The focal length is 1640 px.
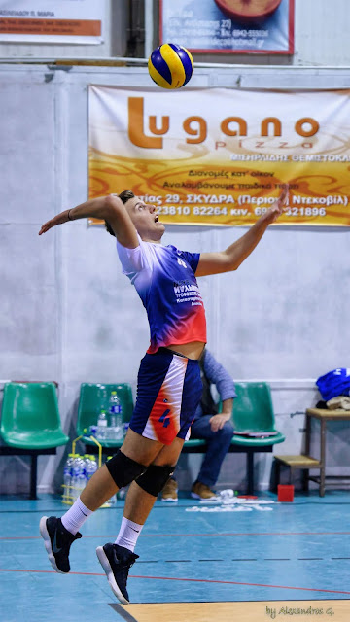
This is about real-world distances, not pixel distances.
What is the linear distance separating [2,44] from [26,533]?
19.7 ft

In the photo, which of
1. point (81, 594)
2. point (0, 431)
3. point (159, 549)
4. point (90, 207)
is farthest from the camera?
point (0, 431)

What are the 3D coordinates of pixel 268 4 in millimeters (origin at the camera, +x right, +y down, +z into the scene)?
(997, -3259, 17445)

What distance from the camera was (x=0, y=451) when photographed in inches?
626

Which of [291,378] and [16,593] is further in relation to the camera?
[291,378]

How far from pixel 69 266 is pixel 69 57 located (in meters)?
2.21

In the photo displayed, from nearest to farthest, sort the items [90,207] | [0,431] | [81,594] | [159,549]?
1. [90,207]
2. [81,594]
3. [159,549]
4. [0,431]

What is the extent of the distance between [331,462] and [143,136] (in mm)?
3989

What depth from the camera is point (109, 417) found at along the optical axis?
55.0ft

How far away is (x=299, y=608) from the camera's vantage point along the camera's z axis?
9.51m

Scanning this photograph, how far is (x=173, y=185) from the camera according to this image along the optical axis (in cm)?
1725

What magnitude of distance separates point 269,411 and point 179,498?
1.46m

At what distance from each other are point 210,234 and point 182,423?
879 cm

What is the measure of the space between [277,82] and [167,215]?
185 cm

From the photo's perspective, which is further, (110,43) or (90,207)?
(110,43)

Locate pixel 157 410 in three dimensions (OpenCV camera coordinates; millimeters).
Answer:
(-94, 521, 8585)

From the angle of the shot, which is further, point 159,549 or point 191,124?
point 191,124

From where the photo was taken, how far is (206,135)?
1727 centimetres

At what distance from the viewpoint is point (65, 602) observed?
997 centimetres

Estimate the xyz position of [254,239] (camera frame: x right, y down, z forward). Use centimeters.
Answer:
(43, -39, 898)

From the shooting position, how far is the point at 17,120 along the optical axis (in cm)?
1698

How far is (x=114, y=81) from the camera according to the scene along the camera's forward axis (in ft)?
56.2

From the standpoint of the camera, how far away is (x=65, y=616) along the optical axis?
943cm
